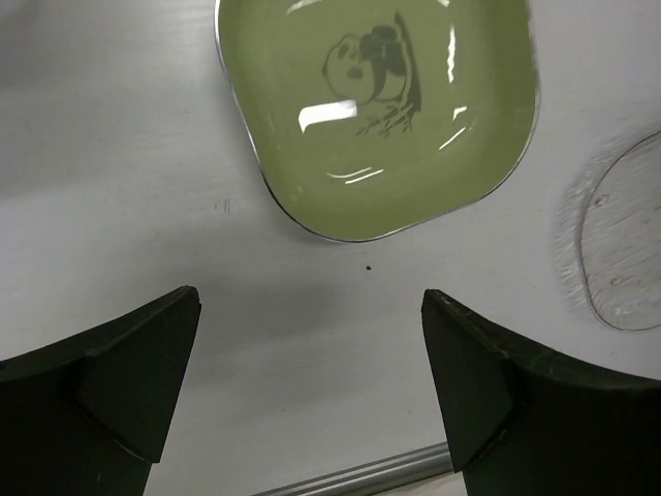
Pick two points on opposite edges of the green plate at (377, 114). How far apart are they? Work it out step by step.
Actual size ≈ 15.2 cm
Edge pixels: (244, 120), (534, 120)
Apparent size = 534 - 244 = 290 px
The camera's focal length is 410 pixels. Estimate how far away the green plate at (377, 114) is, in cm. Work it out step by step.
Distance = focal length × actual size / apparent size = 410 × 15.2 / 290 = 21.5 cm
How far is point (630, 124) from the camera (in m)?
0.258
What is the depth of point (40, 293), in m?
0.211
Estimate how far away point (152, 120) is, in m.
0.199
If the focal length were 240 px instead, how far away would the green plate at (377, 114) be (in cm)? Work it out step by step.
Distance = focal length × actual size / apparent size = 240 × 15.2 / 290 = 12.6 cm
